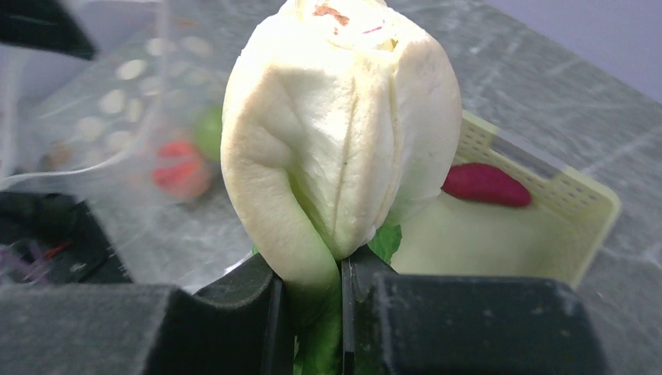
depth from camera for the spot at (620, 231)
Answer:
That's 41.4 centimetres.
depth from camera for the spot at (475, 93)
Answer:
That's 50.7 centimetres.
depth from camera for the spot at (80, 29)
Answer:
That's 28.4 centimetres.
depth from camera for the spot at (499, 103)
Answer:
That's 49.6 centimetres.
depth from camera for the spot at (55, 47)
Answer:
That's 27.8 centimetres.
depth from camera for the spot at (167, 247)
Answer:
That's 48.8 centimetres.
